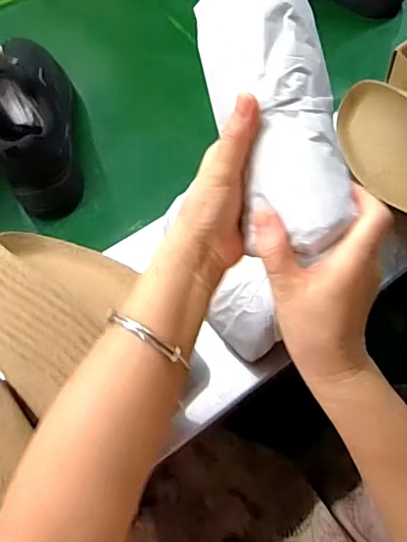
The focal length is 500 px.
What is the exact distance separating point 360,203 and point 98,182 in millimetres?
461

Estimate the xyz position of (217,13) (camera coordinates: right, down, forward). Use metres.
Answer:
(0.009, -0.179, 0.326)

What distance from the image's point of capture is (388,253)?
22.83 inches

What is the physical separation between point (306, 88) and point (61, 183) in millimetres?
414

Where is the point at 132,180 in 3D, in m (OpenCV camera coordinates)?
(-0.097, -0.130, 0.703)

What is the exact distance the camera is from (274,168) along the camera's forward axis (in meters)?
0.317

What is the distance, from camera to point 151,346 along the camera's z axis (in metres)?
0.341

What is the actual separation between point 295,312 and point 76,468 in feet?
0.521

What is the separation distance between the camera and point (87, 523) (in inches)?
12.41

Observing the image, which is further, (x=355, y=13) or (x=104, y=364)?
(x=355, y=13)

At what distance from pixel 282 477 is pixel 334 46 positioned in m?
0.682

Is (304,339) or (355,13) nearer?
(304,339)

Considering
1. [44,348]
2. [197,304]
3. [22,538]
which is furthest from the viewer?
[44,348]

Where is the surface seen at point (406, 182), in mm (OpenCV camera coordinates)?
(245, -106, 565)

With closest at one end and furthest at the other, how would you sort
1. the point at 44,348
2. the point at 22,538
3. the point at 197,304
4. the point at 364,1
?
the point at 22,538
the point at 197,304
the point at 44,348
the point at 364,1

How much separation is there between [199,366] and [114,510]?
0.259 metres

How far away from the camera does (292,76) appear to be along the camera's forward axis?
31.5 cm

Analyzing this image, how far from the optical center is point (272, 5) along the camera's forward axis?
315mm

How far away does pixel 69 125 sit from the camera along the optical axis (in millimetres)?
667

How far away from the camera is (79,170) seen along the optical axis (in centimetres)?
69.9

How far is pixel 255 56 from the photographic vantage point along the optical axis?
0.313m

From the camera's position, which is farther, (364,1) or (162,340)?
(364,1)

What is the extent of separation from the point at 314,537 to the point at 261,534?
7.1cm
